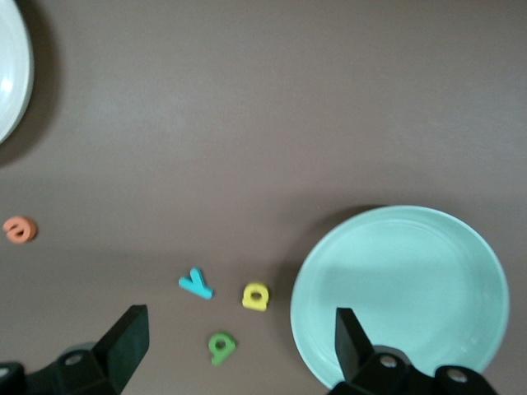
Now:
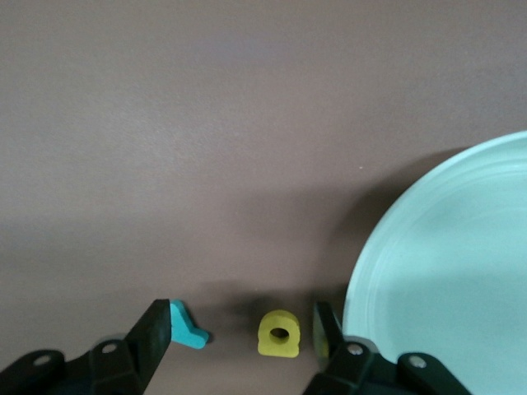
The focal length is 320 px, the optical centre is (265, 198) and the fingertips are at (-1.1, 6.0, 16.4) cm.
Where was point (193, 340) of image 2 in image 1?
[205, 293]
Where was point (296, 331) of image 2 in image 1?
[266, 295]
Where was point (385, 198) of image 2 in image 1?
[330, 224]
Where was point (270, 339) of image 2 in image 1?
[250, 298]
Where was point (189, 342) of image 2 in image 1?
[202, 294]
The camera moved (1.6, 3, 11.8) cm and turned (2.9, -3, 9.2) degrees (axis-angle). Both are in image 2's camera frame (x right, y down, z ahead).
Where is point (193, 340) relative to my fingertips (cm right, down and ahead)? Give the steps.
Match in image 1: (205, 293)
Lens distortion: small
Without the rotation = (205, 293) rotated by (-2.9, 3, -9.2) degrees = (239, 317)
Shift in x = 239 − 193 = 46 px
Pixels from centre = 239 − 265 = -26 px
Depth = (focal length × move right − pixels from centre × move ahead) / shift = (320 × 1.6 − (-26) × 11.8) / 46 = (512 − (-306.8)) / 46 = 818.8 / 46 = 17.8 cm
Right of the camera = (x − centre x) × depth / focal length = (193 − 265) × 17.8 / 320 = -4.0 cm
Down from the camera = (y − centre y) × depth / focal length = (340 − 198) × 17.8 / 320 = 7.9 cm
From the fingertips = (right, down, depth) − fingertips = (-4.0, 7.9, 17.8) − (-1.1, 6.0, 16.4) = (-2.9, 1.9, 1.4) cm
Would the fingertips close on that exact spot? no
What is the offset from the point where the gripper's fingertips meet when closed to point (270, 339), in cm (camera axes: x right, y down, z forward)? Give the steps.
Match in image 1: (250, 298)
Lens distortion: small
Without the rotation = (250, 298) rotated by (-2.9, 3, -9.2) degrees = (284, 316)
Shift in y = 316 − 339 = -23 px
Pixels from centre = 316 − 198 = 118 px
Depth = (focal length × move down − pixels from centre × move ahead) / shift = (320 × 3 − 118 × 11.8) / (-23) = (960 − 1392.4) / (-23) = -432.4 / (-23) = 18.8 cm
Right of the camera = (x − centre x) × depth / focal length = (270 − 265) × 18.8 / 320 = 0.3 cm
Down from the camera = (y − centre y) × depth / focal length = (339 − 198) × 18.8 / 320 = 8.3 cm
From the fingertips = (right, down, depth) − fingertips = (0.3, 8.3, 18.8) − (-1.1, 6.0, 16.4) = (1.4, 2.3, 2.4) cm
Would the fingertips close on that exact spot? no
